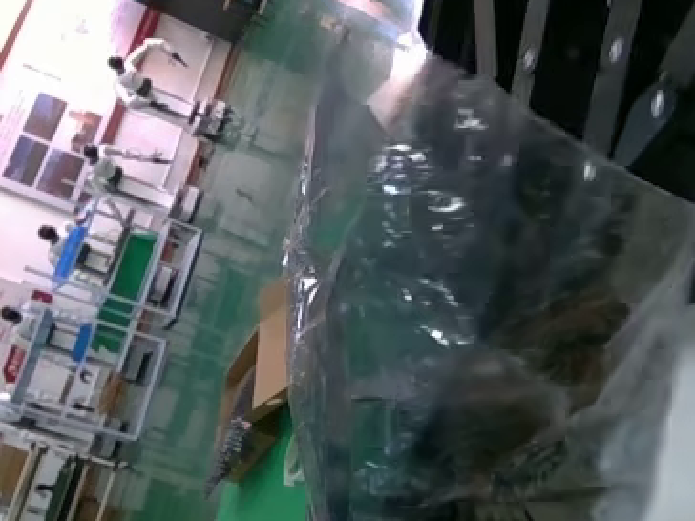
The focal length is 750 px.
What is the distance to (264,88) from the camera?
6.84 meters

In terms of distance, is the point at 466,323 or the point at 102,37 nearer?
the point at 466,323

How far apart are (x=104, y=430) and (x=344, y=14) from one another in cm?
391.5

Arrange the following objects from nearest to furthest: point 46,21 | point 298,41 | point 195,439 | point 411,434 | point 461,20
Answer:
point 411,434, point 461,20, point 195,439, point 298,41, point 46,21

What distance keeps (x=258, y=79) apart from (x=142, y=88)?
1.26 m

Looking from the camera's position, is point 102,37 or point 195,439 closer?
point 195,439

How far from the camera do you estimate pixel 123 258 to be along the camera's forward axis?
6432 millimetres

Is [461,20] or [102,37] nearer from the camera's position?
[461,20]

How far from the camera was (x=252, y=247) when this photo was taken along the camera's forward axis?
526.6cm

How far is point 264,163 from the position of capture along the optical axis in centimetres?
583.0

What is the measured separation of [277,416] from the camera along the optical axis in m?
1.23

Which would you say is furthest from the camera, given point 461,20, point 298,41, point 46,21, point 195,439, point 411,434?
point 46,21

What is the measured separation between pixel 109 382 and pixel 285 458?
586.4 cm

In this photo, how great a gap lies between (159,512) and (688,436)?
16.560 ft

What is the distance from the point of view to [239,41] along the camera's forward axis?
8.49 metres

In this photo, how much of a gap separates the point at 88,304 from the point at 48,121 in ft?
7.45

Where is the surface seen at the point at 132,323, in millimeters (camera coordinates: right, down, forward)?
(-1864, 546, 6409)

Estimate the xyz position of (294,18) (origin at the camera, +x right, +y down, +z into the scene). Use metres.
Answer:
(-0.469, -2.155, 6.622)

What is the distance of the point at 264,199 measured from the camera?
214.00 inches

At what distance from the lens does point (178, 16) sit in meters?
8.25

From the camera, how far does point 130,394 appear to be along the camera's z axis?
6.62 meters

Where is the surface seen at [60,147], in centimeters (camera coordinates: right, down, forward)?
(-299.3, -117.4, 761.9)

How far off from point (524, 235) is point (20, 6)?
8.73 meters
